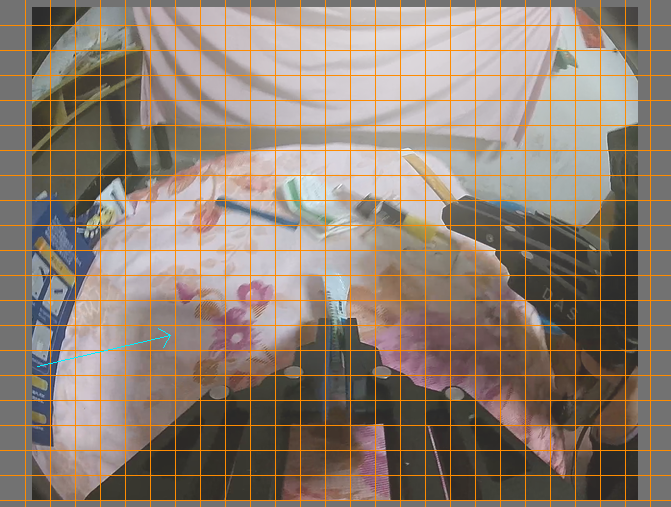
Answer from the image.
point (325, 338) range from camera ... 0.099 meters
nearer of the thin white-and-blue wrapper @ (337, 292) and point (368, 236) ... the thin white-and-blue wrapper @ (337, 292)
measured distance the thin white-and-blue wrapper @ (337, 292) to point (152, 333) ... 0.116 meters
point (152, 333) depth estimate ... 0.106 meters
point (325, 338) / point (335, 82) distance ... 0.953 meters
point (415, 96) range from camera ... 0.779 meters
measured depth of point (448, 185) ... 0.252 meters
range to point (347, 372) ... 0.083 meters
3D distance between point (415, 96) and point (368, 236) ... 0.904 meters
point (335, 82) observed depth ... 0.748 meters
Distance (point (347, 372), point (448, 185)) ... 0.248 meters
